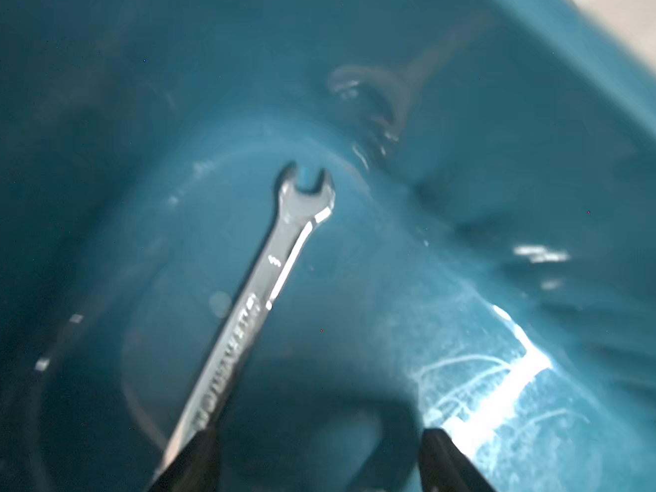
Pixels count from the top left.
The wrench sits 6.2 centimeters from the gripper's fingertips.
